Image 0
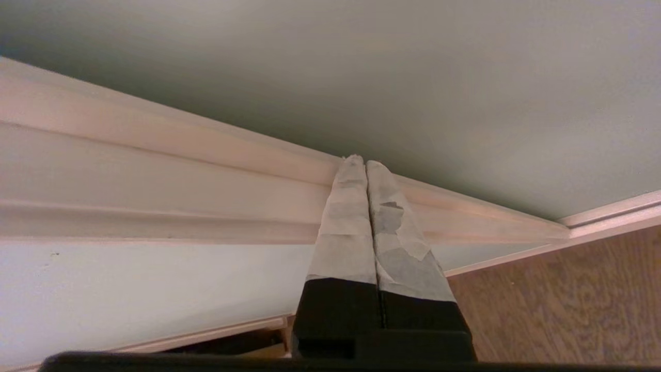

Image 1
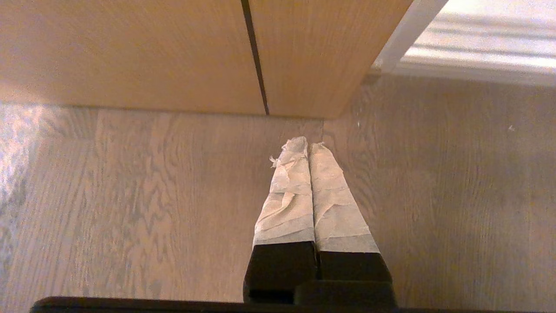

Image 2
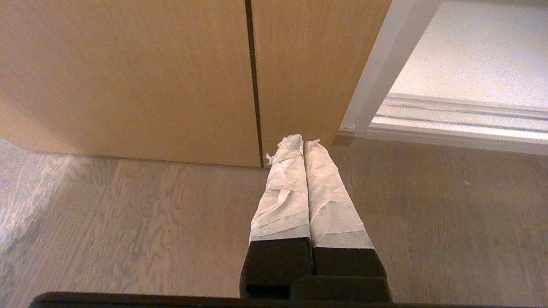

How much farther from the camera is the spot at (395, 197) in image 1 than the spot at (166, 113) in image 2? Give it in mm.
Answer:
93 mm
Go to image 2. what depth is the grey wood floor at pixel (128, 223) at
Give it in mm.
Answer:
701 mm
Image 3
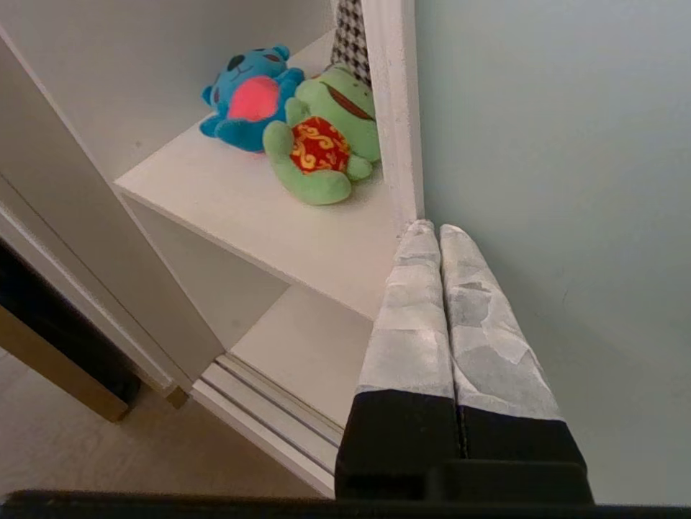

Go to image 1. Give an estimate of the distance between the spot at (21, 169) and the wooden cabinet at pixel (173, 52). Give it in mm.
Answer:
555 mm
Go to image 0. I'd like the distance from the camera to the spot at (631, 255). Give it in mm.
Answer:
643 mm
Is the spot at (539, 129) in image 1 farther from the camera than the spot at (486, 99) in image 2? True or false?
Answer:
false
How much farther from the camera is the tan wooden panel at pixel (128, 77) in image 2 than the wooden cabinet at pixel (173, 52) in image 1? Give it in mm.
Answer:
66 mm
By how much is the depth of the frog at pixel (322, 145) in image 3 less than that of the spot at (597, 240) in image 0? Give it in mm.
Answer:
172 mm
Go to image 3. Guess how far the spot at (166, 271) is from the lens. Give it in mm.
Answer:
777 mm
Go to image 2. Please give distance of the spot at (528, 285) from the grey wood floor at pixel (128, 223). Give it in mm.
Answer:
981 mm
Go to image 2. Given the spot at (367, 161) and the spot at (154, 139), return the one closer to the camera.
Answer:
the spot at (154, 139)
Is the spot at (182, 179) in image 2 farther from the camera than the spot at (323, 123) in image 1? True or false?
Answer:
true
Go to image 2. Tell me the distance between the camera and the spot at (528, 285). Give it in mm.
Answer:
657 mm
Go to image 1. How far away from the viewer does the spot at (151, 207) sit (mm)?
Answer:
631 mm
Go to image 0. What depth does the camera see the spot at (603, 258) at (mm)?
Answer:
668 mm
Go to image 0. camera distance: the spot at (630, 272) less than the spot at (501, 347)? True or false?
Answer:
true
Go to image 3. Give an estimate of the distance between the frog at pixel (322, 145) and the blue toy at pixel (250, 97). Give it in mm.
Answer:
150 mm
